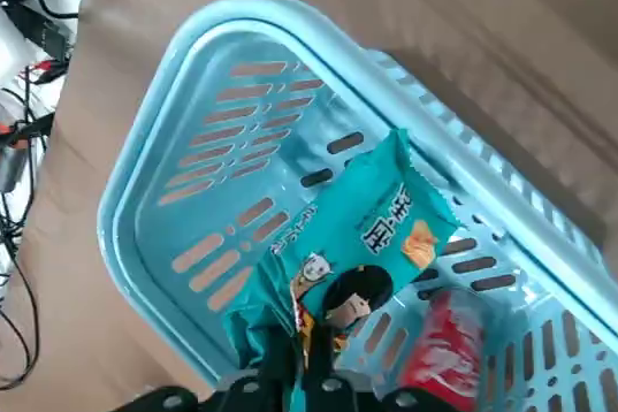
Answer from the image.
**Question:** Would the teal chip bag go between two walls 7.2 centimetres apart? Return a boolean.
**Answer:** True

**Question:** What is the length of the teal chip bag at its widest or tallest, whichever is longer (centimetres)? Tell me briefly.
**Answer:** 8.9 centimetres end to end.

